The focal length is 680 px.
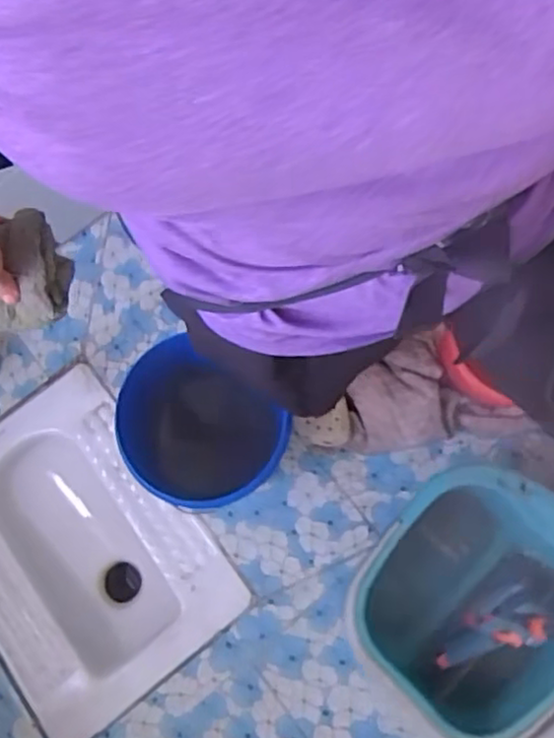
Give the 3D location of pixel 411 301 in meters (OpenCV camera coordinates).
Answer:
(0.078, -0.042, 0.408)

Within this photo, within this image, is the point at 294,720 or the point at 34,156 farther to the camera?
the point at 294,720

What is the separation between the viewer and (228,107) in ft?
0.704

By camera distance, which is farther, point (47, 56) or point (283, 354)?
point (283, 354)

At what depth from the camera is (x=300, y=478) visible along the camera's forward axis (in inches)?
50.43

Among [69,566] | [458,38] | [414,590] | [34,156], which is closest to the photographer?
[458,38]

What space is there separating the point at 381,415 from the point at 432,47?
1.063 meters

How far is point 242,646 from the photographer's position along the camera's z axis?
1211 millimetres

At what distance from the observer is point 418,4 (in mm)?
181

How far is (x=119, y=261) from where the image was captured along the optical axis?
132.5 cm

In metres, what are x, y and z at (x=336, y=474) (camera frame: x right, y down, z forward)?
(0.104, 0.185, 1.278)

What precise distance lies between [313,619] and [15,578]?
53.5 centimetres

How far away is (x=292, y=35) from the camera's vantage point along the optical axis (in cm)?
18.4

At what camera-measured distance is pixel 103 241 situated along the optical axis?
1.332m

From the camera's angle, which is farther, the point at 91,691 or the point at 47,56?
the point at 91,691

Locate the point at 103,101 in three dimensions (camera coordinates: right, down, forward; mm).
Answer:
(-58, -88, 213)

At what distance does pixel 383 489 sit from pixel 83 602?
0.596 metres

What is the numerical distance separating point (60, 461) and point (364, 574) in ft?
1.948

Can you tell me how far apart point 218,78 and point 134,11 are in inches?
1.45

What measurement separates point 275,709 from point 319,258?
103.8 centimetres

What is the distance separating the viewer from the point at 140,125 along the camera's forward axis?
8.66 inches

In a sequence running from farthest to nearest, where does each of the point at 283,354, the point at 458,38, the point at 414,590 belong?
the point at 414,590 → the point at 283,354 → the point at 458,38

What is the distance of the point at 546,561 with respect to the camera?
112.0cm
